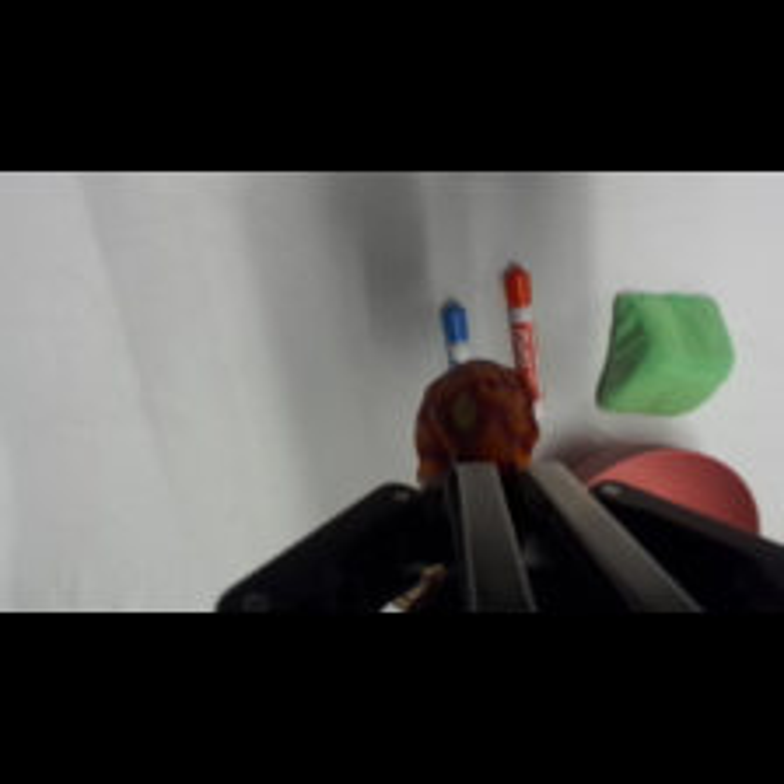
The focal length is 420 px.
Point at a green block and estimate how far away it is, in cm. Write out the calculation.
Location: (663, 351)
Endpoints: (662, 415), (669, 296)
Size in pixels = √((669 - 662)² + (415 - 296)²) = 119 px
True size ≈ 9.5 cm
Depth = focal length × true size / size in pixels = 420 × 9.5 / 119 = 33.5 cm
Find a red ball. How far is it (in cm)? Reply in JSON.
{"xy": [474, 421], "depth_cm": 13.5}
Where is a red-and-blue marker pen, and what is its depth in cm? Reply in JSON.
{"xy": [519, 337], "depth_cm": 33.4}
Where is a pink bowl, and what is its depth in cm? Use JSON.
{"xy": [673, 477], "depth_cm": 36.6}
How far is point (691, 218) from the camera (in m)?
0.334
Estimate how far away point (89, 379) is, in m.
0.331
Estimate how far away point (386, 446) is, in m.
0.361
